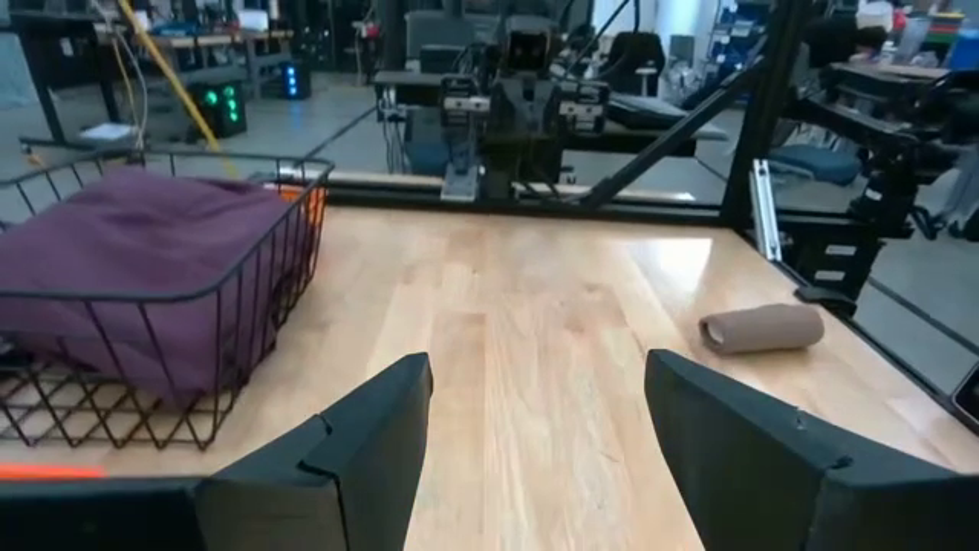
Q1. Teleop here, how wide is the roll so I can set the jaws in mm?
A1. 40 mm

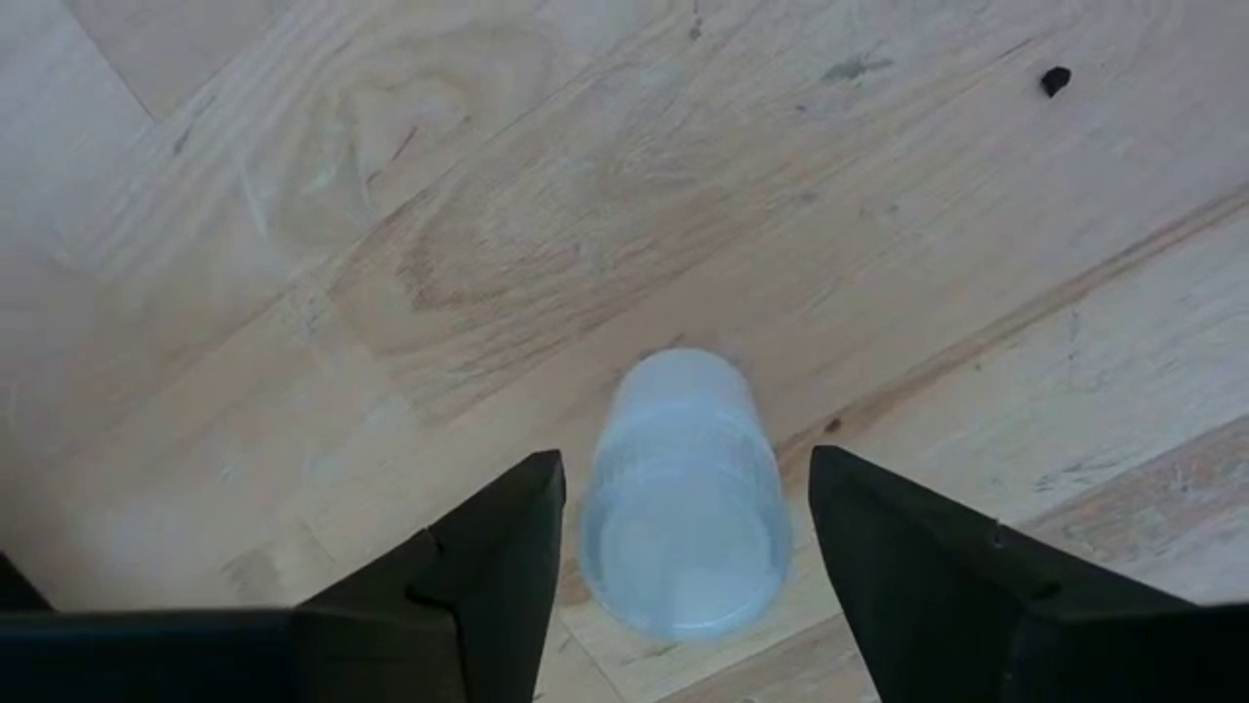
Q2. Teleop here, how wide is the small white vial so I can set the jaws in mm?
A2. 32 mm

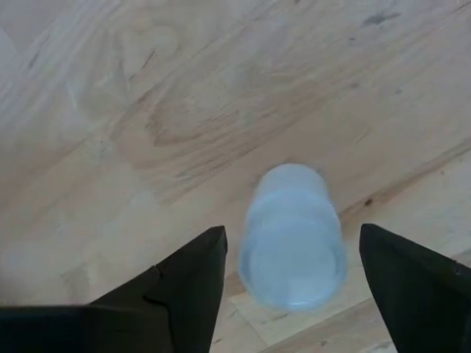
Q3. Teleop here, how wide is the white vial so I can set the jaws in mm?
A3. 32 mm

